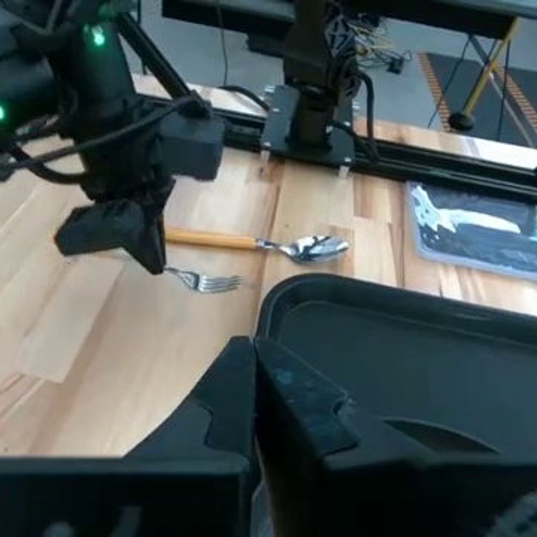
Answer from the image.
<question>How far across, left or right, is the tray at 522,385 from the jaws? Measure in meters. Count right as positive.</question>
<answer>0.275</answer>
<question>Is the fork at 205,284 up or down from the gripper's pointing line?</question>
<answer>down</answer>
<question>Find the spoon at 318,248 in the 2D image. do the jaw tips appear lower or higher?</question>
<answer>Lower</answer>
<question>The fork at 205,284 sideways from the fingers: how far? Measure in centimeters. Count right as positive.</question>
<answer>-1.6</answer>
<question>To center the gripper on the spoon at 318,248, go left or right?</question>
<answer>right</answer>
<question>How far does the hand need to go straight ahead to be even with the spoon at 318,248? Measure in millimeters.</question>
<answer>416</answer>
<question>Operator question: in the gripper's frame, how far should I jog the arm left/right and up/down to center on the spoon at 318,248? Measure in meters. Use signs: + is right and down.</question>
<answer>(0.109, 0.109)</answer>
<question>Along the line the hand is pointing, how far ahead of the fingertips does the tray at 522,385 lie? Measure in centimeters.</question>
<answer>27.7</answer>
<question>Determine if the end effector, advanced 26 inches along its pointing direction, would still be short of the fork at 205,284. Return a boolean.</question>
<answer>False</answer>
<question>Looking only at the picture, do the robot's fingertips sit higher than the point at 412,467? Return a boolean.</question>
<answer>True</answer>
